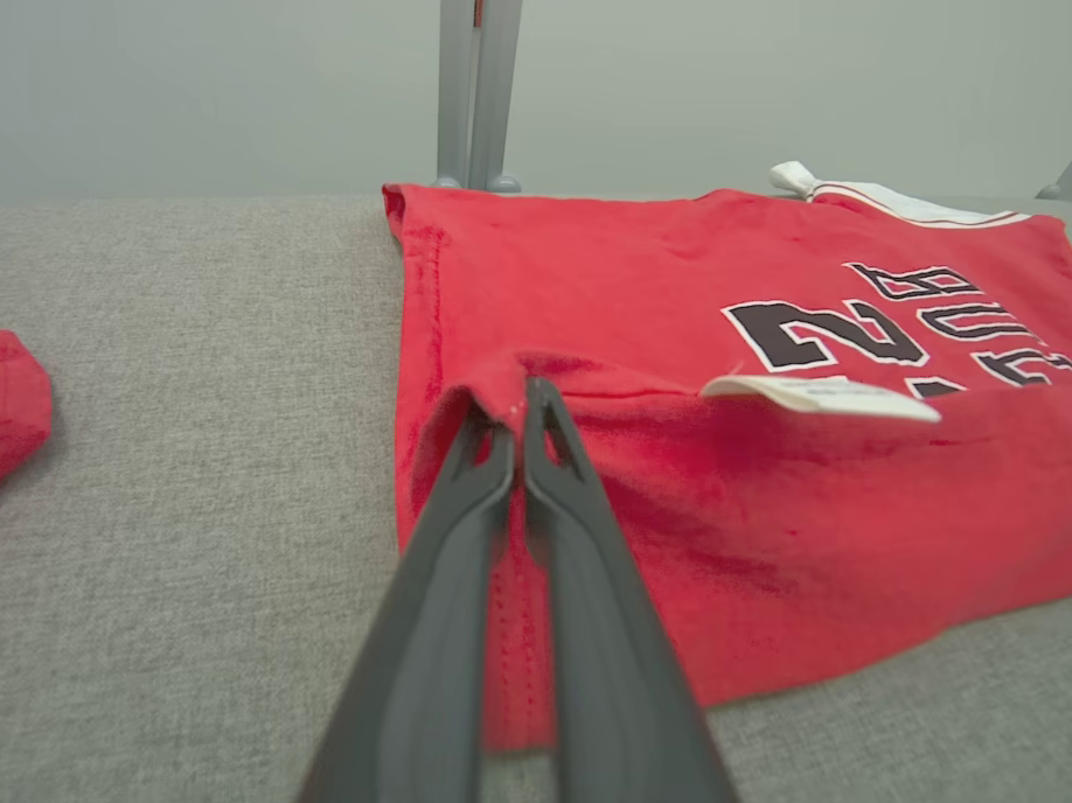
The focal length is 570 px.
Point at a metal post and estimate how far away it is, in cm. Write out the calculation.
Location: (473, 75)
Edges: (438, 76), (513, 78)
Apparent size = √((513 − 438)² + (78 − 76)²) = 75 px
Physical size ≈ 7.7 cm
Distance = focal length × physical size ÷ apparent size = 570 × 7.7 ÷ 75 = 58.5 cm
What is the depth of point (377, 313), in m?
0.22
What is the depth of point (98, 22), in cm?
46.5
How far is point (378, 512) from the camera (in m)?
0.16
